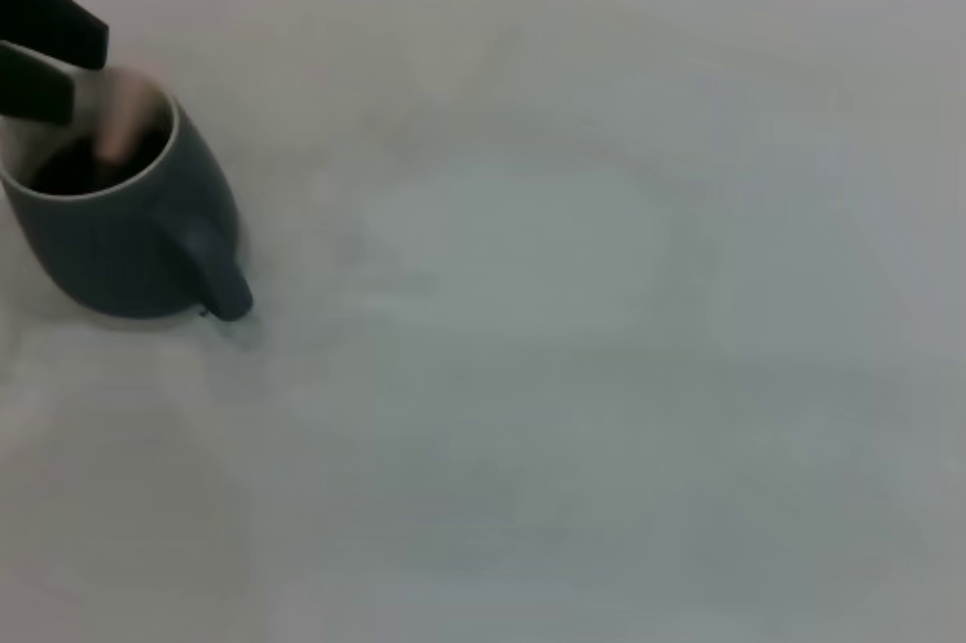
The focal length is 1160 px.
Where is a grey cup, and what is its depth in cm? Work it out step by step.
Location: (140, 247)
Opposite edges: (38, 257), (218, 167)
Size in pixels = sqrt((218 - 38)**2 + (257 - 167)**2) = 201 px
Actual size ~ 9.3 cm
Distance = focal length * actual size / size in pixels = 1160 * 9.3 / 201 = 53.7 cm
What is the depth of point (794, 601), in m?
0.52
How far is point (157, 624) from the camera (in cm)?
50.7
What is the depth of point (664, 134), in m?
0.66
